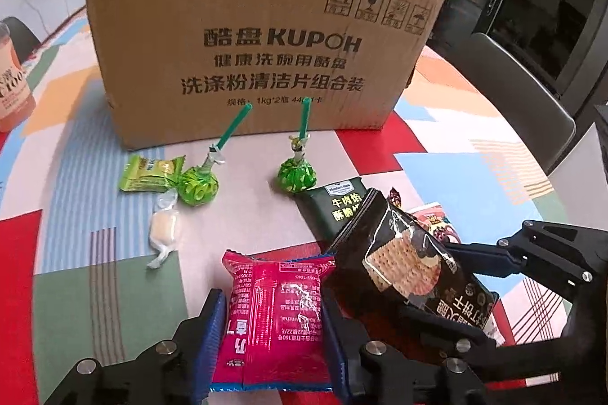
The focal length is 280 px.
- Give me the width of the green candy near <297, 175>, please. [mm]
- 24 mm
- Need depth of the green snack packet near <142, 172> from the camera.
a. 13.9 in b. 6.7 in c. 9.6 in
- b
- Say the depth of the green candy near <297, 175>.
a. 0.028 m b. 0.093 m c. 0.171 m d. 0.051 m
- c
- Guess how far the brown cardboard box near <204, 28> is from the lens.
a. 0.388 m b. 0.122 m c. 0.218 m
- b
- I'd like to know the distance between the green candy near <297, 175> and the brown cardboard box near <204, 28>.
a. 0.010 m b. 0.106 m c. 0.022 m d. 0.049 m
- b
